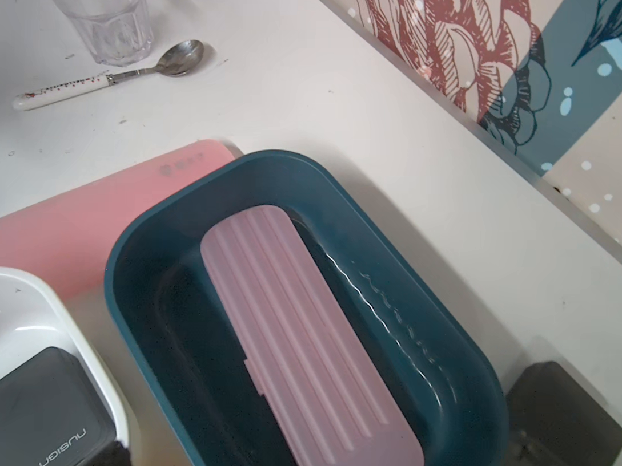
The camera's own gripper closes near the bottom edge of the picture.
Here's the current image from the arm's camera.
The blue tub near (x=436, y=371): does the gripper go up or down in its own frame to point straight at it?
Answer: down
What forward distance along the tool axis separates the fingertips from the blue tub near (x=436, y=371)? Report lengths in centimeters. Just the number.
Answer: 14.8
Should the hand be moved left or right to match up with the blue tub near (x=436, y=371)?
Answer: right
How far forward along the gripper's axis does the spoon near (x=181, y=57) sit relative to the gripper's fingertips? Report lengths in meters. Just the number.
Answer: 0.370
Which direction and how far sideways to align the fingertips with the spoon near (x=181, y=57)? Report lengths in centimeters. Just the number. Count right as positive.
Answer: -14.4
